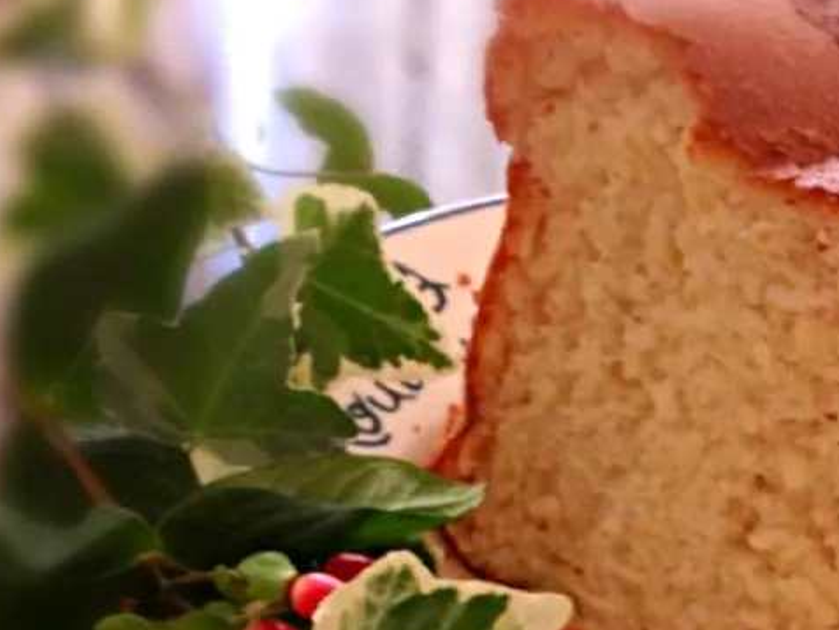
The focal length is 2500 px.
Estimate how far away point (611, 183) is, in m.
0.42
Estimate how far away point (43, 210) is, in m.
0.27
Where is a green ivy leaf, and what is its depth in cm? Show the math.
Location: (313, 511)
Endpoints: (162, 528), (479, 490)
Span in pixels = sqrt((479 - 162)^2 + (528 - 490)^2) = 319 px
True span: about 4.8 cm
Distance = focal length * true span / span in pixels = 2500 * 4.8 / 319 = 37.6 cm
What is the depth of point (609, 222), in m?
0.42
